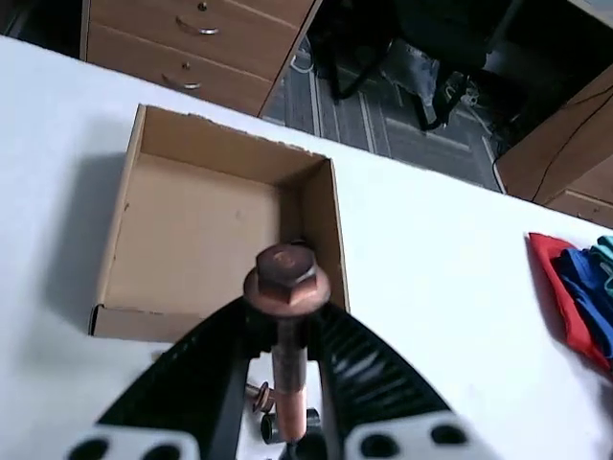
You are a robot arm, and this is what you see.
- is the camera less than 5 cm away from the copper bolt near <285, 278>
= No.
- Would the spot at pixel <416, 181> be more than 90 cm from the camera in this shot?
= No.
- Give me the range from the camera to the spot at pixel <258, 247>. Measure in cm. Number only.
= 34.4
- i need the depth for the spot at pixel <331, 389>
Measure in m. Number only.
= 0.092
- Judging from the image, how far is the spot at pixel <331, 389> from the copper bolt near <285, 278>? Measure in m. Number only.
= 0.032
